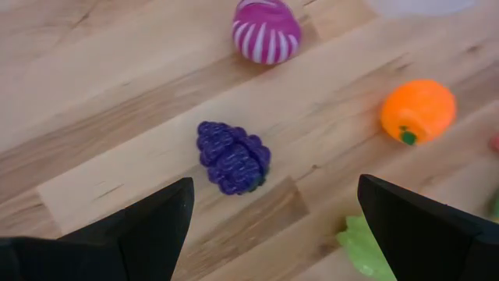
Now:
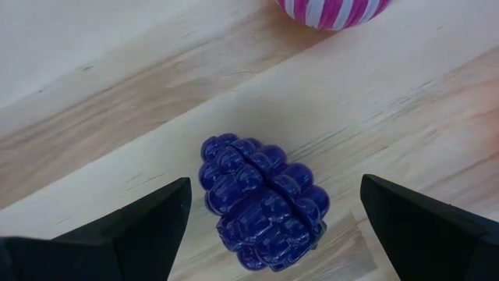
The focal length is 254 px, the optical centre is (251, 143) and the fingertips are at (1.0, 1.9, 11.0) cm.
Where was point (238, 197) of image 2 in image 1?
[221, 150]
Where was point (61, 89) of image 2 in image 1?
[108, 96]
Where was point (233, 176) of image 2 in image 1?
[217, 139]
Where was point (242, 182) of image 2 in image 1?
[223, 142]
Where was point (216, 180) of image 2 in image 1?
[207, 143]
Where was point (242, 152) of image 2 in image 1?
[222, 127]
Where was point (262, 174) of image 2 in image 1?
[233, 136]
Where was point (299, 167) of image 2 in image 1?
[254, 135]
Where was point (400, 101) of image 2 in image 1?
[312, 106]
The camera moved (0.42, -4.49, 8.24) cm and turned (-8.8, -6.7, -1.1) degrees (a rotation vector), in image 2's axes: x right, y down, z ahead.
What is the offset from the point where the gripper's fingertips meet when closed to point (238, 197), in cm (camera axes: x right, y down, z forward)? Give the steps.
Same point in image 1: (221, 150)
Lens distortion: small
Without the rotation = (221, 150) rotated by (8.8, 6.7, 1.1) degrees = (251, 111)
Disparity in y = 111 - 197 = -86 px
Pixels from centre = 111 - 143 = -32 px
Depth = (focal length * move down - pixels from centre * move ahead) / disparity = (254 * (-4.49) - (-32) * 8.24) / (-86) = (-1140.46 - (-263.68)) / (-86) = -876.78 / (-86) = 10.2 cm
Right of the camera = (x - centre x) * depth / focal length = (238 - 251) * 10.2 / 254 = -0.5 cm
Down from the camera = (y - centre y) * depth / focal length = (197 - 143) * 10.2 / 254 = 2.2 cm
From the fingertips = (right, down, depth) - fingertips = (-0.5, 2.2, 10.2) - (1.0, 1.9, 11.0) = (-1.5, 0.3, -0.8) cm
Would the fingertips close on that exact spot? yes
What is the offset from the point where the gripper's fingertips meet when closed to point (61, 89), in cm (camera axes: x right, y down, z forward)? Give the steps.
Same point in image 1: (108, 96)
Lens distortion: small
Without the rotation = (108, 96) rotated by (8.8, 6.7, 1.1) degrees = (141, 56)
Disparity in x = 141 - 61 = 80 px
Pixels from centre = 141 - 251 = -110 px
Depth = (focal length * move right - pixels from centre * move ahead) / disparity = (254 * 0.42 - (-110) * 8.24) / 80 = (106.68 - (-906.4)) / 80 = 1013.08 / 80 = 12.7 cm
Right of the camera ≈ -9.7 cm
Down from the camera ≈ -2.7 cm
From the fingertips = (right, down, depth) - fingertips = (-9.7, -2.7, 12.7) - (1.0, 1.9, 11.0) = (-10.7, -4.6, 1.7) cm
Would the fingertips close on that exact spot? no
